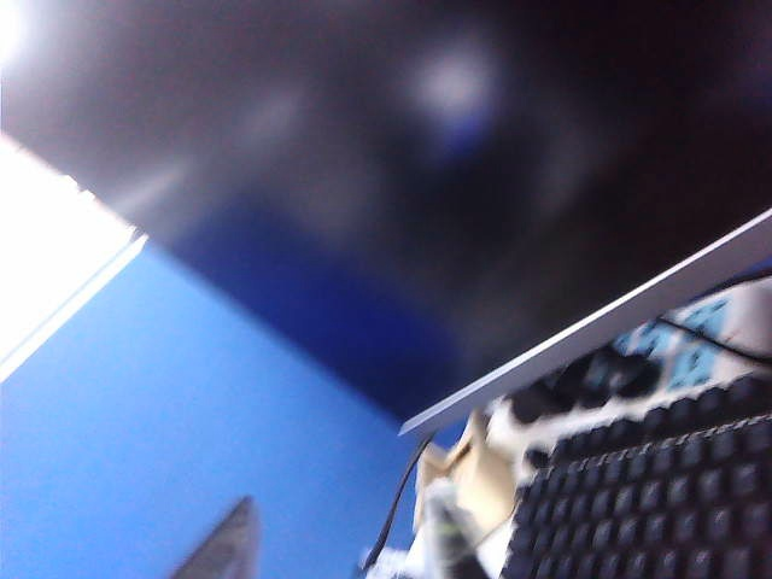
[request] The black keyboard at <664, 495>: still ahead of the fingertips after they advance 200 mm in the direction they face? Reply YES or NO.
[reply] NO
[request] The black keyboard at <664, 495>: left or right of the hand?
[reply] right
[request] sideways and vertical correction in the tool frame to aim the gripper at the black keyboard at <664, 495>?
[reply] right: 148 mm; down: 162 mm
